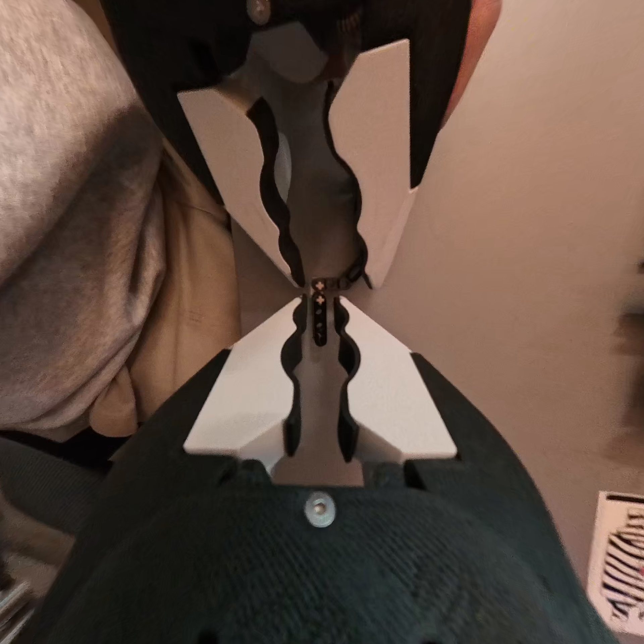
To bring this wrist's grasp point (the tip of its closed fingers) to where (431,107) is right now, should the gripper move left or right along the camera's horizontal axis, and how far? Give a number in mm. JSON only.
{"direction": "right", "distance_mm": 32}

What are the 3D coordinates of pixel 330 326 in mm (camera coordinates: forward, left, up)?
(183, -6, -3)

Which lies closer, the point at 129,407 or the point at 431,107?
the point at 431,107

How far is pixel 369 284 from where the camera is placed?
15.0cm

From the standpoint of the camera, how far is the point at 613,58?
0.124m

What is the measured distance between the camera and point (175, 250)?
0.240m

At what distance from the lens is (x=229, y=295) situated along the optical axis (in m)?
0.244

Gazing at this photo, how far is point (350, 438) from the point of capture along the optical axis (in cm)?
7.5

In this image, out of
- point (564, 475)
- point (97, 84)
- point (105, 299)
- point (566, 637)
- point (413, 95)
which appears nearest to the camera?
point (566, 637)

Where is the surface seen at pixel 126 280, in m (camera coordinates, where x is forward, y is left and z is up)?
(0.203, 0.147, 0.031)

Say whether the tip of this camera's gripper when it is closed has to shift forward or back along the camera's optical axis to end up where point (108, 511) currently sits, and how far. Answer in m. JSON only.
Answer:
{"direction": "back", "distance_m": 0.100}

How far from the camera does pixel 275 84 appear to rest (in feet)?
0.517

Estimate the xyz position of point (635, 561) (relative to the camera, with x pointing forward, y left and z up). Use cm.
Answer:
(16.9, -19.6, -15.0)

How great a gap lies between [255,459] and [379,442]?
1.17 inches

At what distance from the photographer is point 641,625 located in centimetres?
17.6

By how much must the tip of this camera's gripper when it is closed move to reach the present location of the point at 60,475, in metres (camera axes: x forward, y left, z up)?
(0.108, 0.252, -0.162)

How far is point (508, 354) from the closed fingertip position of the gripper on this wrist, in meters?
0.117

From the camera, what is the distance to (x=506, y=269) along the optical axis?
15.2 cm

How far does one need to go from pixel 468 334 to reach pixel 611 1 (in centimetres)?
16.1

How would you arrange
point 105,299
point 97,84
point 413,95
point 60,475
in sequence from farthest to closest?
1. point 60,475
2. point 105,299
3. point 97,84
4. point 413,95

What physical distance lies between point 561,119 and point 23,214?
0.883 feet

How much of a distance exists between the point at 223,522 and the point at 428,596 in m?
0.035

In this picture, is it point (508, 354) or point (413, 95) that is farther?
point (508, 354)

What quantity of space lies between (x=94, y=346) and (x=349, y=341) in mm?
220

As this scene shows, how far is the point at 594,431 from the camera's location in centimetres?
15.9

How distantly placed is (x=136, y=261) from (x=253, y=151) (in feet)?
0.559

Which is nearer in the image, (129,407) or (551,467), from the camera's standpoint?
(551,467)
